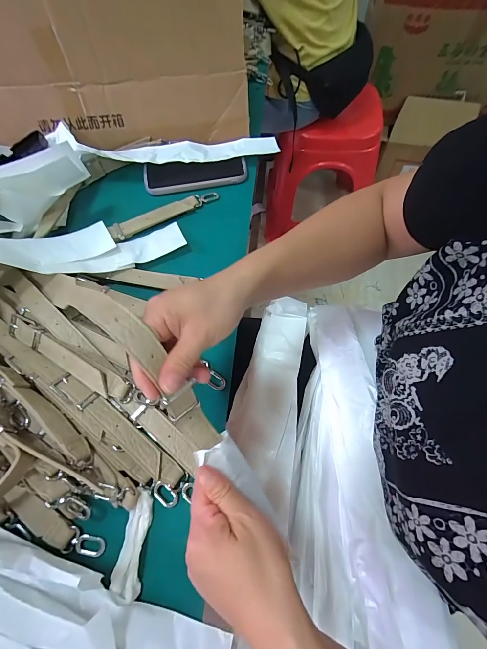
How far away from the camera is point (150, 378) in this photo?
23.1cm

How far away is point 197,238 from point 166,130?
0.813 feet

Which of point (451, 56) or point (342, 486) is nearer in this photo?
point (342, 486)

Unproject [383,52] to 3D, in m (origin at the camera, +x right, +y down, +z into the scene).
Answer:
(0.465, -0.904, 1.009)

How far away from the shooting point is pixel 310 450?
42.0 cm

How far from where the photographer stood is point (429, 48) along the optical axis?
0.990 meters

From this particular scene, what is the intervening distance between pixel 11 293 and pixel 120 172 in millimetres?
276

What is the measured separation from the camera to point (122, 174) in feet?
1.765

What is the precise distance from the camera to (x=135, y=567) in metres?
0.294

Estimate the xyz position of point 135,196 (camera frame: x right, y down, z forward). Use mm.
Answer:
(-183, -218, 517)

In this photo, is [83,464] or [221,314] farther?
[83,464]

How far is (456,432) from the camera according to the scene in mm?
219

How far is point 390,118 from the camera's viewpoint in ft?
4.011

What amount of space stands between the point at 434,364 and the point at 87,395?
13.73 inches

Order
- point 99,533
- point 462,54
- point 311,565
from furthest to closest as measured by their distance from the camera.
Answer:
1. point 462,54
2. point 311,565
3. point 99,533

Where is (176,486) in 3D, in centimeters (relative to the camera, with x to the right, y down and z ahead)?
(-7.2, 17.3, 32.5)

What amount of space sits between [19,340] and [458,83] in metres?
1.520

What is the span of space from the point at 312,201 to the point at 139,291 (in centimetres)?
135.0

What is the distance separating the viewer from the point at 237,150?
53.0 cm

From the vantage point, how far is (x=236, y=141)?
540mm

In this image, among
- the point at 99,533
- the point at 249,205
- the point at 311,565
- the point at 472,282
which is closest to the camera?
the point at 472,282

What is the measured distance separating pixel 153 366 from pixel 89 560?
23.0 cm

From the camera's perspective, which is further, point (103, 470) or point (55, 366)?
point (55, 366)
